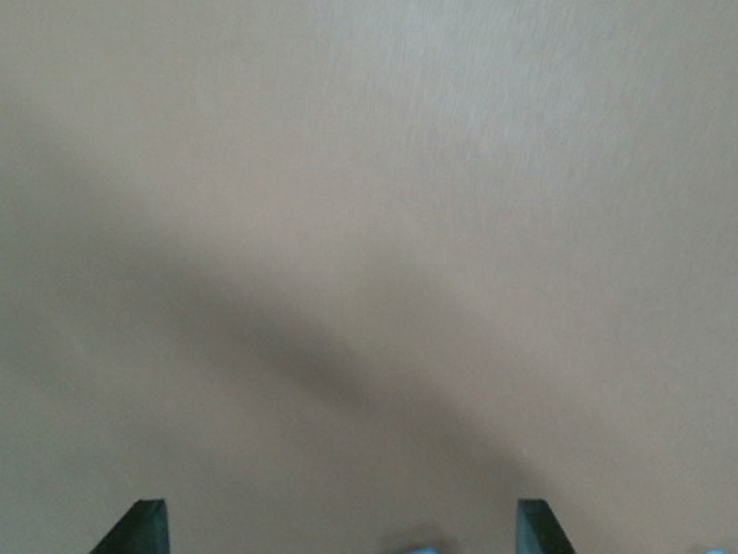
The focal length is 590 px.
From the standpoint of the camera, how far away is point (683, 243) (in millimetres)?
187

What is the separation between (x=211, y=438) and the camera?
205mm

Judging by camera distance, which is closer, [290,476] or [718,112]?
[718,112]

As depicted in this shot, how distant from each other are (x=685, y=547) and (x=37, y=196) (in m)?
0.251

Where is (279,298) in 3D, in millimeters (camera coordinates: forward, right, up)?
(197, -30, -7)

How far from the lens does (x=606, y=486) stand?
0.651ft

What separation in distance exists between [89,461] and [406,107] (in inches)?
6.45

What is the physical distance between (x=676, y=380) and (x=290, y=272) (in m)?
0.133

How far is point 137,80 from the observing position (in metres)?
0.191

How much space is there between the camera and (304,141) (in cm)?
19.0

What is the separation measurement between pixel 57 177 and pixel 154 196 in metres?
0.033

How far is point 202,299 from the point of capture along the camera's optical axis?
199 mm

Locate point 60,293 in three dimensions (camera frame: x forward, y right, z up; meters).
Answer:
(0.201, -0.105, -0.006)

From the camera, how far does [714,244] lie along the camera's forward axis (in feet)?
0.610

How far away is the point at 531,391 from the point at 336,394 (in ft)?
0.215

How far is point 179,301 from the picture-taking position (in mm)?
199

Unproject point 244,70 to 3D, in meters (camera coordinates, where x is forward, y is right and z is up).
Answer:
(0.189, -0.039, 0.065)

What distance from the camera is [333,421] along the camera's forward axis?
0.661 ft
